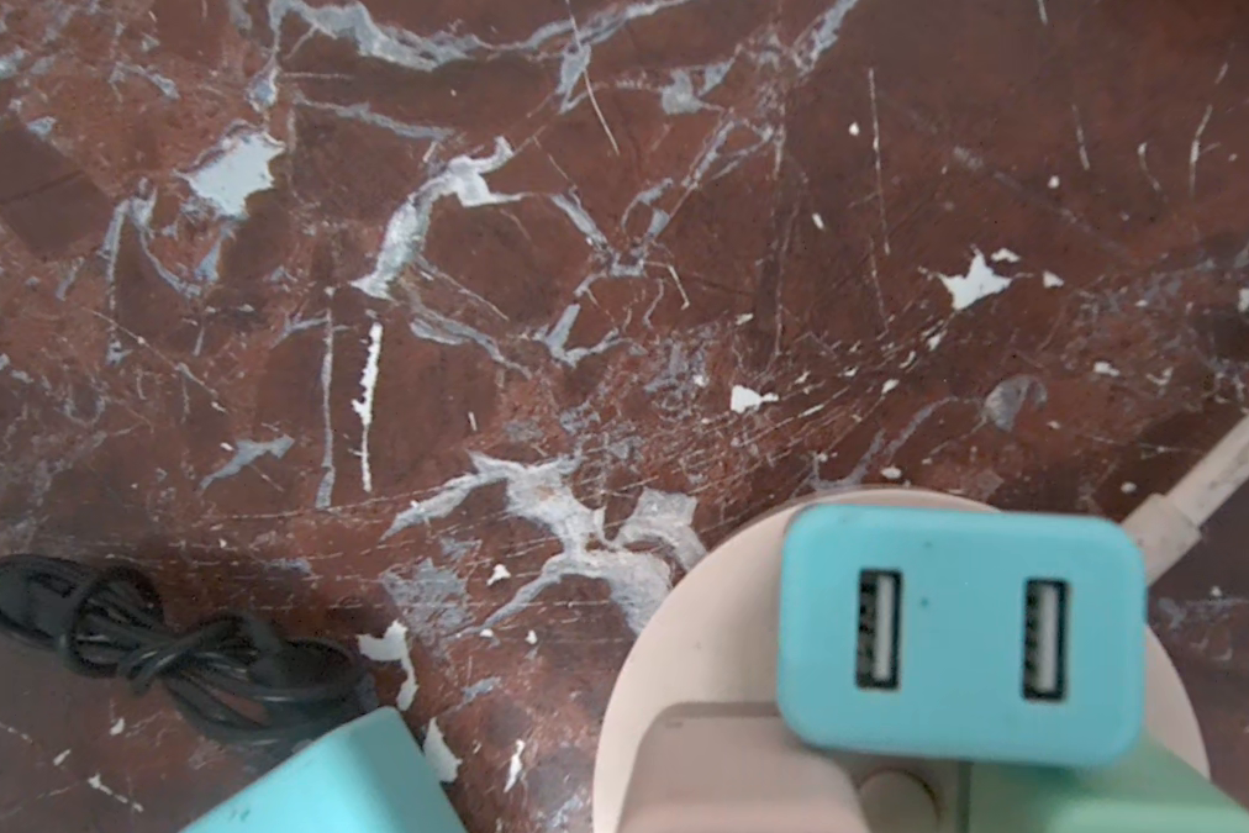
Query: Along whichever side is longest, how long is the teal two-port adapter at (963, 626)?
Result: Roughly 4.0 centimetres
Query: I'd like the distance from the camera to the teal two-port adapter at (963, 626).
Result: Roughly 9.2 centimetres
